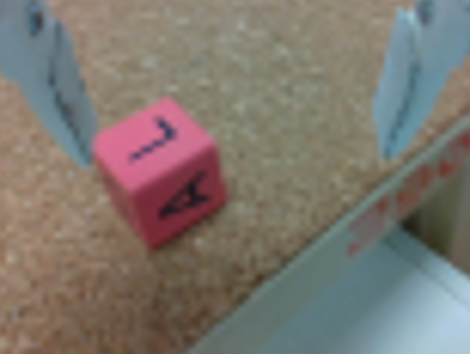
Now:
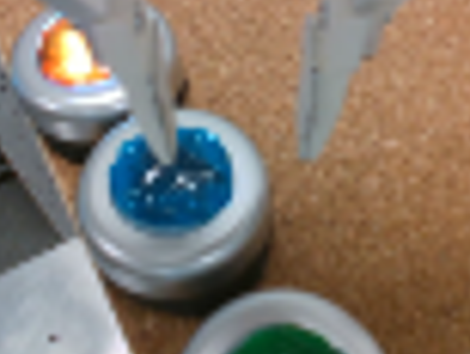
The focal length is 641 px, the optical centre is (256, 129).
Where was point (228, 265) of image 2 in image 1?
out of view
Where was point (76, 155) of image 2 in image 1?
out of view
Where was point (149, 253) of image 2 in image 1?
out of view
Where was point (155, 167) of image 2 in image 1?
out of view
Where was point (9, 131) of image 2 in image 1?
out of view
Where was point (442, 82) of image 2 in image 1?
out of view
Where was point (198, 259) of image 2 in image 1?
out of view
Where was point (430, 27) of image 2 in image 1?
out of view
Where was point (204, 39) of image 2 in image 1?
out of view
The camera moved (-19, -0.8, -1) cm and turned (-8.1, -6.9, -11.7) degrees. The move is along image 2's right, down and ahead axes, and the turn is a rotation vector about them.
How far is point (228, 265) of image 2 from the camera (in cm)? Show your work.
Match in image 1: out of view, so can't triangulate
Depth ≈ 21.3 cm
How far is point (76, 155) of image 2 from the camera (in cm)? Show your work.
Match in image 1: out of view, so can't triangulate
Depth ≈ 27.4 cm
